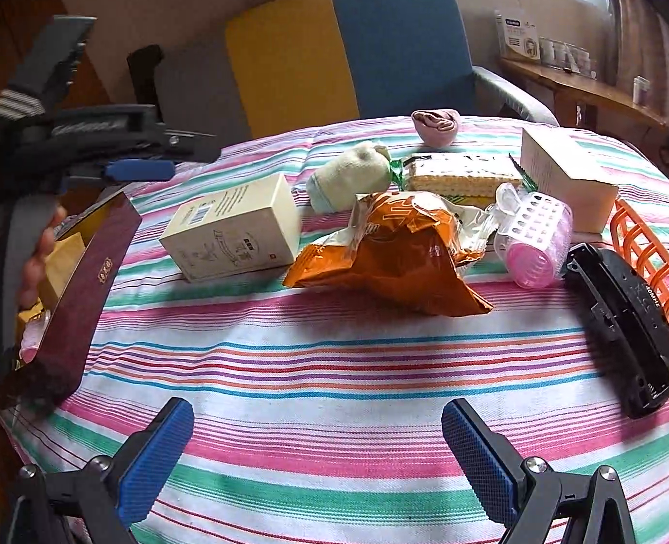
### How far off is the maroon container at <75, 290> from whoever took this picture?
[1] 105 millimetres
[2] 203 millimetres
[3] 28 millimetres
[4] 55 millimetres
[2]

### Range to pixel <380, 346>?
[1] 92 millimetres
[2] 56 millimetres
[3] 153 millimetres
[3]

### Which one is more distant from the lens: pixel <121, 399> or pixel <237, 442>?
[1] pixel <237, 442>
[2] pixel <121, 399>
[2]

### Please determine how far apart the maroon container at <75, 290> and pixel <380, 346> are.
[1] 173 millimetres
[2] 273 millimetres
[2]

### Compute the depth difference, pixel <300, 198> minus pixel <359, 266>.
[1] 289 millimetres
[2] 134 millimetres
[2]

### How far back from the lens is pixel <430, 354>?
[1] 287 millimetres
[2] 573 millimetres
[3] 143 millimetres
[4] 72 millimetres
[3]

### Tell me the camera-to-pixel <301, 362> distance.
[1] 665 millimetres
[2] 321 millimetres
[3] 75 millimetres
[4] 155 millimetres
[4]

